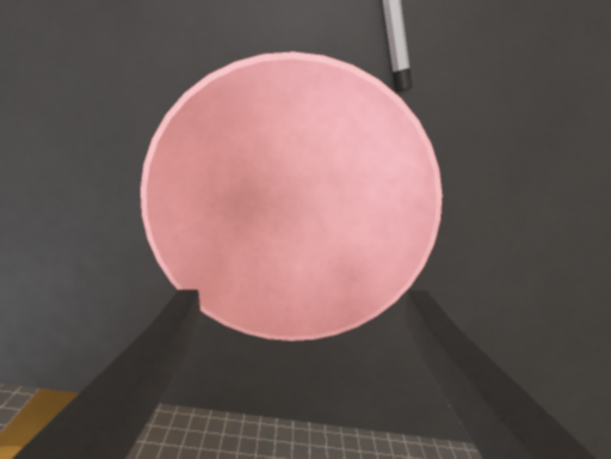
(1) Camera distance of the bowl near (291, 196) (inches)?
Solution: 9.7 in.
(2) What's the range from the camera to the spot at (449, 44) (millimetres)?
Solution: 218 mm.
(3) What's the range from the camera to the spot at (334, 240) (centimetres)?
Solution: 25.8 cm.
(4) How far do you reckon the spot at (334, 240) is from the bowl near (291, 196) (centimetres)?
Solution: 4.5 cm.
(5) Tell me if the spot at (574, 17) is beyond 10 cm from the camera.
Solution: Yes.
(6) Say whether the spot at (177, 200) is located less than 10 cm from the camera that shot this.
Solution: No.
